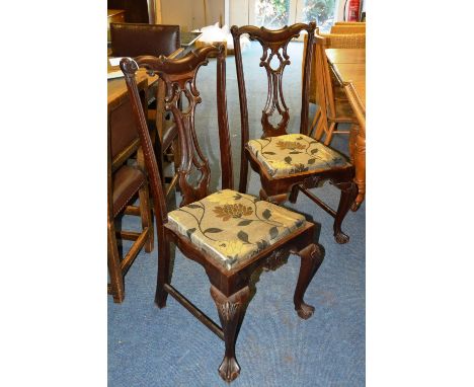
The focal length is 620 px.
(1) Distance of the floral upholstered seat cushion located at x=233, y=225 from the lens?
Solution: 7.3ft.
(2) The point at x=290, y=240 vs the point at x=259, y=294, which is nearer the lens?
Solution: The point at x=290, y=240 is nearer.
(3) Estimate how far from the lens the pierced splat located at x=185, y=117 is.
Solution: It's 7.5ft away.
(4) Could you estimate how far the mahogany chair located at x=218, y=213 is from the camera?
Solution: 7.5ft, roughly.
(5) whether the point at x=253, y=248 is farther from the viewer than the point at x=135, y=175
Solution: nope
(6) From the floral upholstered seat cushion located at x=233, y=225, how far is the point at x=135, y=175?
Solution: Looks like 2.0ft.
